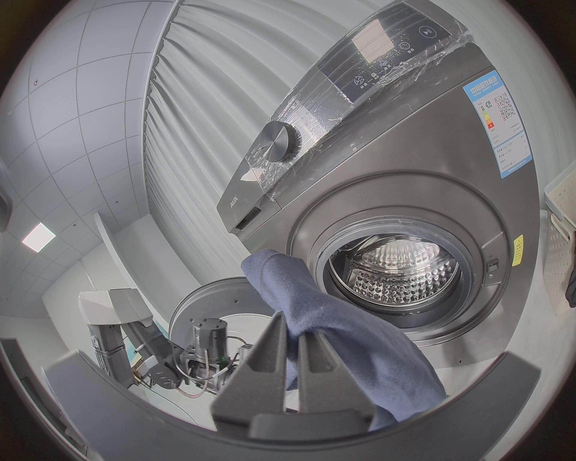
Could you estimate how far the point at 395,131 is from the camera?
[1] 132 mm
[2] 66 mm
[1]
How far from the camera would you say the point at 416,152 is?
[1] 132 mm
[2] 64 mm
[1]
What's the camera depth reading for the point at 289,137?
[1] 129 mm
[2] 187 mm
[2]
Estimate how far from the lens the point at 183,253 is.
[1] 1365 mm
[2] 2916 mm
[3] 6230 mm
[2]
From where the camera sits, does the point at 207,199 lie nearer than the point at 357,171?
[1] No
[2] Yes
[1]
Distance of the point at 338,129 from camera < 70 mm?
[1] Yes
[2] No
[2]
